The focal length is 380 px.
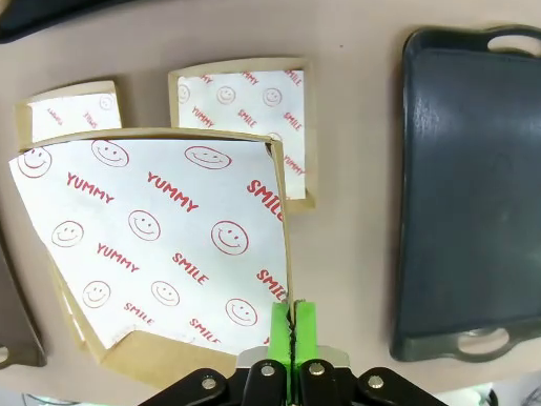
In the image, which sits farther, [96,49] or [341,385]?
[96,49]

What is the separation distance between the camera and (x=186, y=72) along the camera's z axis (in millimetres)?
355

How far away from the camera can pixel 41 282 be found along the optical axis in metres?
0.442

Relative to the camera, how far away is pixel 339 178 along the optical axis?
1.272 ft

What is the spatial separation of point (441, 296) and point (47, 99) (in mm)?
513

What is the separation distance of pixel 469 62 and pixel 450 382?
0.446 metres

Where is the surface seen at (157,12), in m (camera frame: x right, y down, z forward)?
(-0.113, -0.190, 0.335)

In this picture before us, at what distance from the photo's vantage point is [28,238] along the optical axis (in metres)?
0.420

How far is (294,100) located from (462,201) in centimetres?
21.5

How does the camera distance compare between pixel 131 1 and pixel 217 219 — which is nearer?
pixel 217 219

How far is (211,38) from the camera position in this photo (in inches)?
13.56

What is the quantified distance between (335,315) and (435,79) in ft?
0.959

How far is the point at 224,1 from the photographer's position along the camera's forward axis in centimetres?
33.2

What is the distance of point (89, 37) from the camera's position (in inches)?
13.50

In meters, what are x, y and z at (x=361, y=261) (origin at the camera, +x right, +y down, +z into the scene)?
(0.103, 0.066, 0.419)

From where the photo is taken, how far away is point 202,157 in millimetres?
135

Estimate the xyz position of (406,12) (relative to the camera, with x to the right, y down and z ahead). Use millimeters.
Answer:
(132, -191, 329)

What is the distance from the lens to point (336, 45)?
0.344 m

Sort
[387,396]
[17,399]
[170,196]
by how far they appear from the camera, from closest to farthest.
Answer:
[387,396], [170,196], [17,399]

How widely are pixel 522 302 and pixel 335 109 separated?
1.208 feet

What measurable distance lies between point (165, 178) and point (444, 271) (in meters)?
0.379

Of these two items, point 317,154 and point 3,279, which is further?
point 3,279

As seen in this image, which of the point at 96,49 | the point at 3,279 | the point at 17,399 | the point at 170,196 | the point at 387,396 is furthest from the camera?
the point at 17,399
